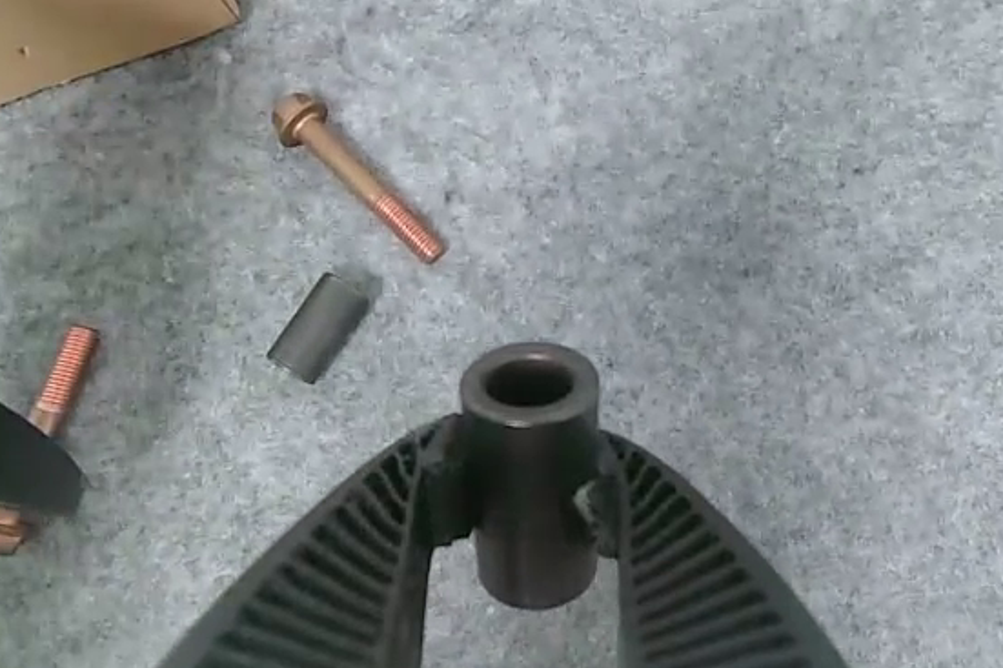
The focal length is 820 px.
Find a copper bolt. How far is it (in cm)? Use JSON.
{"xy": [297, 117], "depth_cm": 28.1}
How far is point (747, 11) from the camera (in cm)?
30.8
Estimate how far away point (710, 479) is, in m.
0.272
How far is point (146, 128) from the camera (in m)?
0.297
